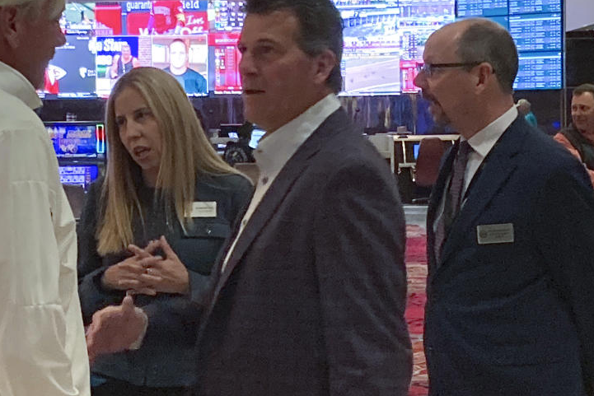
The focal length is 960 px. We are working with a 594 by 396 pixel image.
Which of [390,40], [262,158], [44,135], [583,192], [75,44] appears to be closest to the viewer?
[44,135]

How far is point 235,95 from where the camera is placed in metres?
14.3

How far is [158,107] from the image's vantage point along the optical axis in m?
2.48

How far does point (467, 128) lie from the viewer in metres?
2.52

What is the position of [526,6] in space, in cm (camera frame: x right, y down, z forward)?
(386, -321, 1611)

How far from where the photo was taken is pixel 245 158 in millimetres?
8764

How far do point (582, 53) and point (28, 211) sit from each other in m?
16.2

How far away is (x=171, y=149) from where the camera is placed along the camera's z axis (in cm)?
243

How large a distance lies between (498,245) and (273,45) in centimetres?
89

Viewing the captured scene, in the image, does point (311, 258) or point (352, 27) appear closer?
point (311, 258)

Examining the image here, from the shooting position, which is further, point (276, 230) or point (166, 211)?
point (166, 211)

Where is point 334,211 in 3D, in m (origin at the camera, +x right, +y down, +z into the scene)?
(0.06, 0.02, 1.58)

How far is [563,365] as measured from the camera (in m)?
2.32

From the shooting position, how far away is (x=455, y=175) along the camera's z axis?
8.54ft

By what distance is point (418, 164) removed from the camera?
13.3 metres

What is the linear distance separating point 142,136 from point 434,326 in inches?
35.3

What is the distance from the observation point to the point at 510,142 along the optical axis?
7.91 ft

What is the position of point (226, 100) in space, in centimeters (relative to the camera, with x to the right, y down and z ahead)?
(-107, -146, 1434)

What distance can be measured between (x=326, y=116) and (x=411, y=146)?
44.2ft

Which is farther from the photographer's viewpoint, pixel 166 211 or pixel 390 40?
pixel 390 40

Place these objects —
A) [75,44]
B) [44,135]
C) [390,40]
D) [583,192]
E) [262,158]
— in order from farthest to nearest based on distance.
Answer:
[390,40], [75,44], [583,192], [262,158], [44,135]

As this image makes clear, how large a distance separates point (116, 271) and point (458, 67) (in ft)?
3.35

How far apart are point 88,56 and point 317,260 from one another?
11735 millimetres
